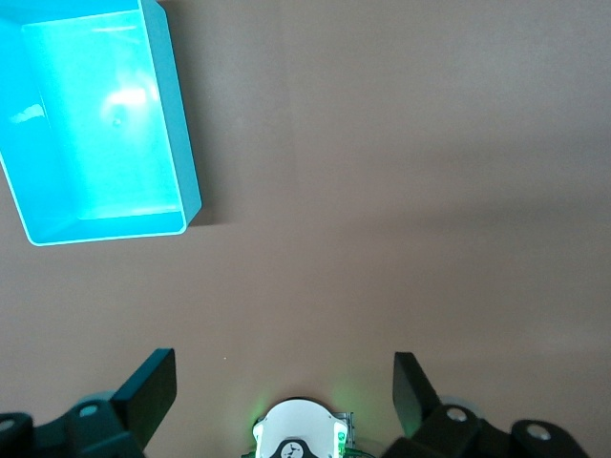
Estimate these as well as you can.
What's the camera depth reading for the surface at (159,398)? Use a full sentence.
Relative to the camera, the surface at (159,398) sits at a depth of 13.7 cm.
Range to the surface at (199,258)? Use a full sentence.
The distance from the camera to the surface at (199,258) is 64.0 cm.
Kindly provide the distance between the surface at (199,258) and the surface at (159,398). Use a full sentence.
As the crow flies, the surface at (199,258) to the surface at (159,398) is 52.1 cm.
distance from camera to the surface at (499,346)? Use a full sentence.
The camera is separated from the surface at (499,346) by 66.8 cm.
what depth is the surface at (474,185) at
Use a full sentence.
The z-distance from the camera to the surface at (474,185) is 58.2 cm.
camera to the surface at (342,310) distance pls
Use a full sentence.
The image puts the surface at (342,310) at a depth of 65.9 cm.
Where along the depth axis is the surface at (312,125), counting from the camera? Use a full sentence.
Seen from the camera, the surface at (312,125) lies at a depth of 56.5 cm.
